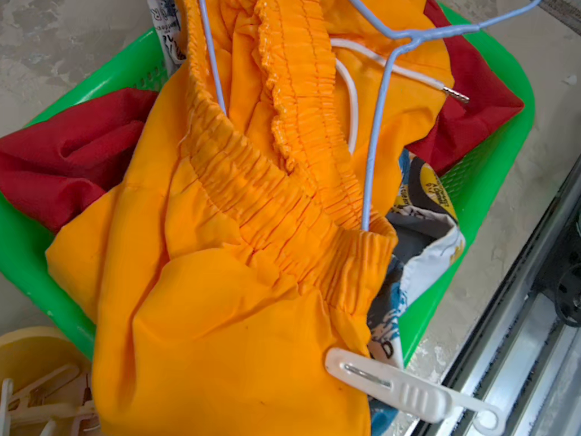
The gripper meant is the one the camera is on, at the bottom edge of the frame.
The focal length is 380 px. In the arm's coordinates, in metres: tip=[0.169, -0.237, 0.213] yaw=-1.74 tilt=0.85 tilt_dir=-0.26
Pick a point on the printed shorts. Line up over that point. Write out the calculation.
Printed shorts: pixel (425, 252)
Spot straight below the gripper: (240, 411)
Gap right in the picture: about 0.100 m
Gap up in the picture: about 0.071 m
Picture right, in the arm's axes = (cos(yaw), sin(yaw)) = (cos(-1.74), sin(-1.74)) = (-0.168, -0.986)
Picture up, in the arm's axes = (-sin(yaw), cos(yaw)) = (0.986, -0.168)
Move = gap right * picture right + gap up * picture up = 0.100 * (-0.168, -0.986) + 0.071 * (0.986, -0.168) = (0.053, -0.111) m
Goal = tip + move = (0.169, -0.237) + (0.053, -0.111) = (0.222, -0.348) m
Length of the move = sqrt(0.053^2 + (-0.111)^2) = 0.123 m
Lined up to begin with (within 0.02 m)? 0.123 >= 0.02, so no
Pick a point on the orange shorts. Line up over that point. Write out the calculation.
Orange shorts: pixel (230, 300)
Spot straight below the gripper: (240, 411)
Gap right in the picture: about -0.004 m
Gap up in the picture: about 0.044 m
Picture right, in the arm's axes = (cos(yaw), sin(yaw)) = (cos(-1.74), sin(-1.74)) = (-0.168, -0.986)
Picture up, in the arm's axes = (-sin(yaw), cos(yaw)) = (0.986, -0.168)
Move = gap right * picture right + gap up * picture up = -0.004 * (-0.168, -0.986) + 0.044 * (0.986, -0.168) = (0.044, -0.003) m
Goal = tip + move = (0.169, -0.237) + (0.044, -0.003) = (0.213, -0.240) m
Length of the move = sqrt(0.044^2 + (-0.003)^2) = 0.044 m
Lined up to begin with (within 0.02 m)? 0.044 >= 0.02, so no
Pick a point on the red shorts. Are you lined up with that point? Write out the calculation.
Red shorts: pixel (61, 159)
Spot straight below the gripper: (240, 411)
Gap right in the picture: about -0.099 m
Gap up in the picture: about 0.118 m
Picture right, in the arm's axes = (cos(yaw), sin(yaw)) = (cos(-1.74), sin(-1.74)) = (-0.168, -0.986)
Picture up, in the arm's axes = (-sin(yaw), cos(yaw)) = (0.986, -0.168)
Move = gap right * picture right + gap up * picture up = -0.099 * (-0.168, -0.986) + 0.118 * (0.986, -0.168) = (0.133, 0.078) m
Goal = tip + move = (0.169, -0.237) + (0.133, 0.078) = (0.302, -0.159) m
Length of the move = sqrt(0.133^2 + 0.078^2) = 0.154 m
Lined up (within 0.02 m)? 0.154 >= 0.02, so no
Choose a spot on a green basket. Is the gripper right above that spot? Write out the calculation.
Green basket: pixel (13, 241)
Spot straight below the gripper: (240, 411)
Gap right in the picture: about -0.123 m
Gap up in the picture: about 0.077 m
Picture right, in the arm's axes = (cos(yaw), sin(yaw)) = (cos(-1.74), sin(-1.74)) = (-0.168, -0.986)
Picture up, in the arm's axes = (-sin(yaw), cos(yaw)) = (0.986, -0.168)
Move = gap right * picture right + gap up * picture up = -0.123 * (-0.168, -0.986) + 0.077 * (0.986, -0.168) = (0.097, 0.108) m
Goal = tip + move = (0.169, -0.237) + (0.097, 0.108) = (0.266, -0.129) m
Length of the move = sqrt(0.097^2 + 0.108^2) = 0.145 m
Lined up (within 0.02 m)? 0.145 >= 0.02, so no
